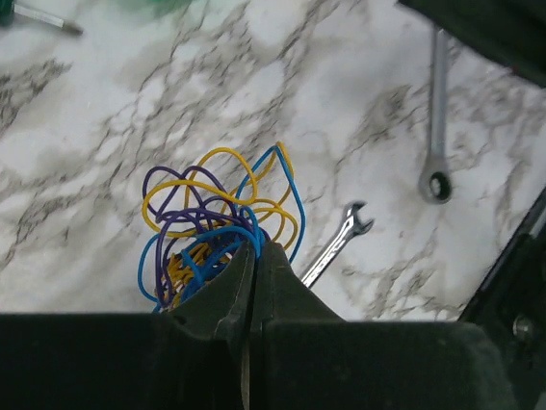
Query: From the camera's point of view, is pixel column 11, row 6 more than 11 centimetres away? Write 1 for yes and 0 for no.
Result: 1
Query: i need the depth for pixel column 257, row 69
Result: 31 centimetres.
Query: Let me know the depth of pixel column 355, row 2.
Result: 37 centimetres.
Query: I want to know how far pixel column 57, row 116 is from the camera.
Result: 25 centimetres.
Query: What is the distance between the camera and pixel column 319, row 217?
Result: 32 centimetres.
